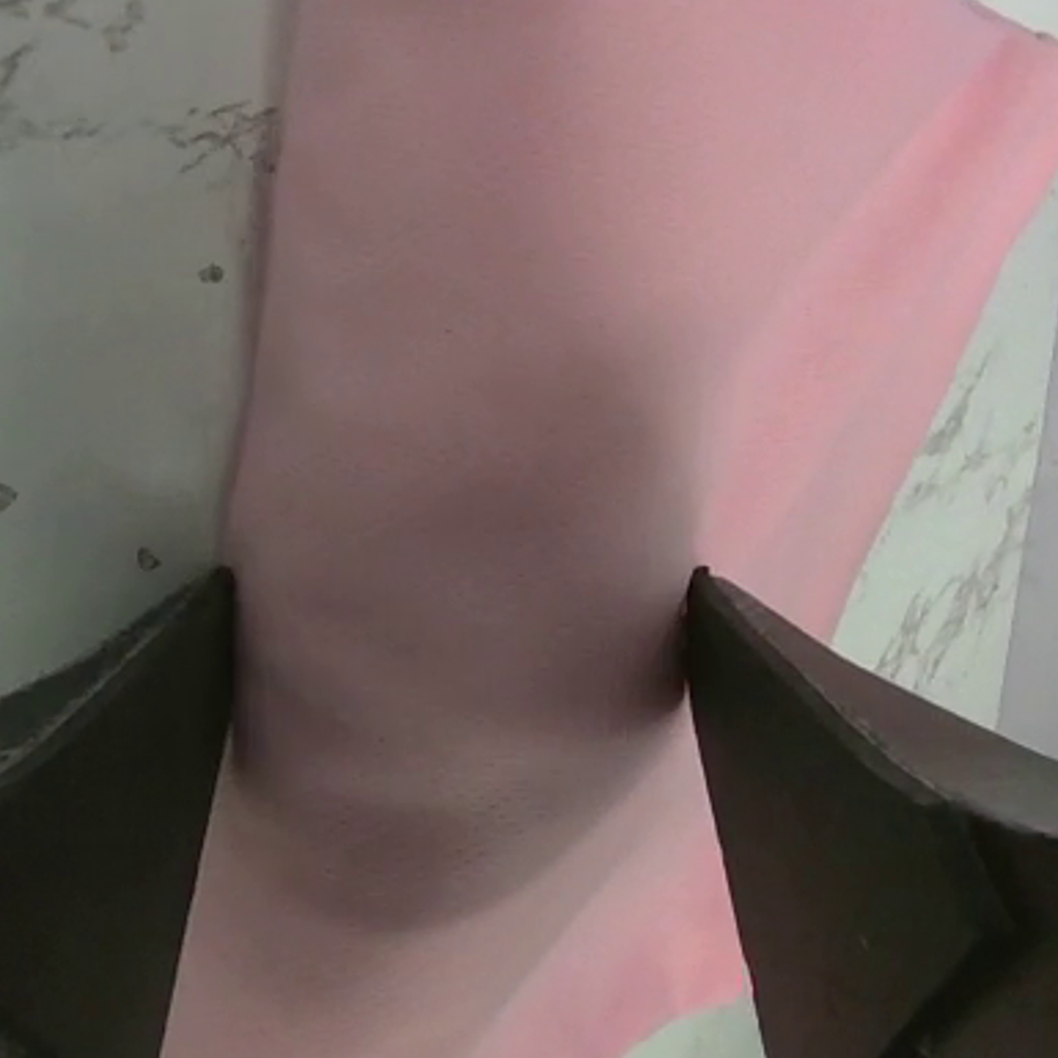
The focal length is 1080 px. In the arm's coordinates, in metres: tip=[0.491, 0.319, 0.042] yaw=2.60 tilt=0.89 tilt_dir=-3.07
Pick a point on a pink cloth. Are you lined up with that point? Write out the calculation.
Pink cloth: pixel (658, 188)
Where the gripper would land if lowered straight down: (454, 600)
Offset right in the image ≈ 0.016 m
Offset up in the image ≈ 0.056 m
Image right, in the arm's axes = (cos(yaw), sin(yaw)) = (cos(2.60), sin(2.60)) = (-0.857, 0.516)
Image up, in the arm's axes = (-sin(yaw), cos(yaw)) = (-0.516, -0.857)
Move = offset right * image right + offset up * image up = 0.016 * (-0.857, 0.516) + 0.056 * (-0.516, -0.857) = (-0.043, -0.040) m
Target = tip + move = (0.491, 0.319) + (-0.043, -0.040) = (0.448, 0.279) m
Distance to move = sqrt((-0.043)^2 + (-0.040)^2) = 0.059 m
Lined up (within 0.02 m)? 0.059 >= 0.02, so no
